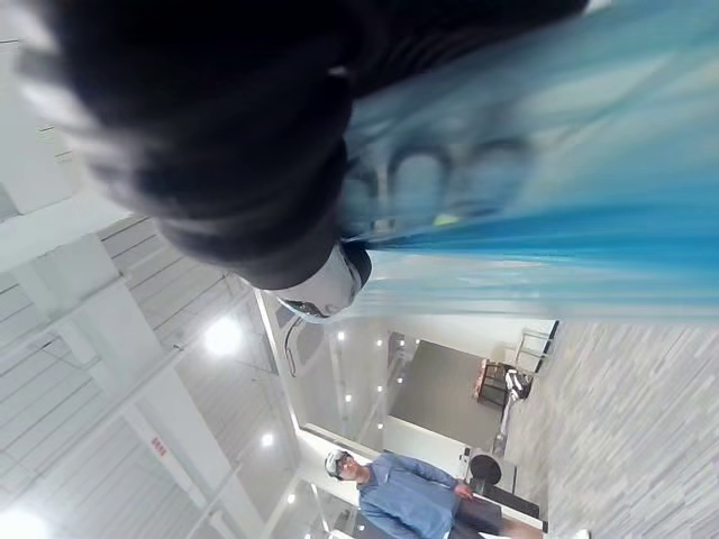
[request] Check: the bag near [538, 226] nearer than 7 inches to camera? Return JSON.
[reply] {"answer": true}
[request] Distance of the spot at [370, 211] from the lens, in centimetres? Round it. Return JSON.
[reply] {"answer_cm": 9}
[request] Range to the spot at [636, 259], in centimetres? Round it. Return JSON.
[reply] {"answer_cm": 10}
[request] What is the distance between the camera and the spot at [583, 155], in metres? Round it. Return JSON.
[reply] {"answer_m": 0.08}
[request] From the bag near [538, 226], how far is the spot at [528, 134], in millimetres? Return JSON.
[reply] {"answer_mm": 28}
